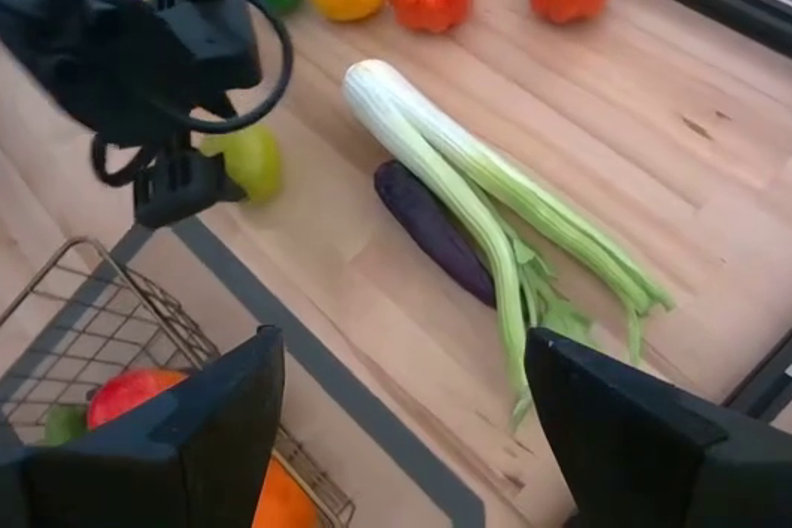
**Question:** If the gripper must move away from the leek, should it shift left or right in this view? Format: JSON
**Answer:** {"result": "left"}

**Question:** With the picture turned half a revolution, where would the gripper lie relative to the eggplant, left or right? Format: JSON
**Answer:** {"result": "right"}

